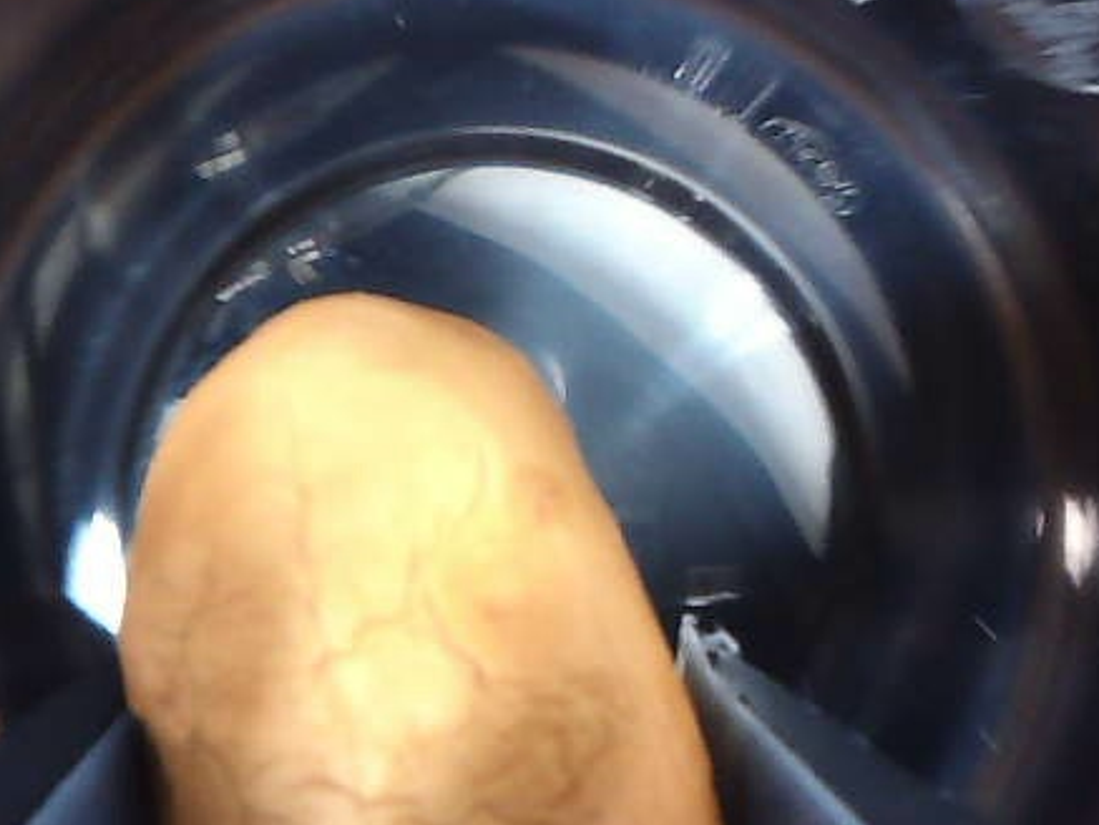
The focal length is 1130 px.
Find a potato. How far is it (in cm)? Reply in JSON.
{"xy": [408, 692], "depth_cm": 9.0}
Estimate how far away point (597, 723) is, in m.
0.095
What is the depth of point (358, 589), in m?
0.093
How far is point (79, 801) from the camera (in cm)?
9.6
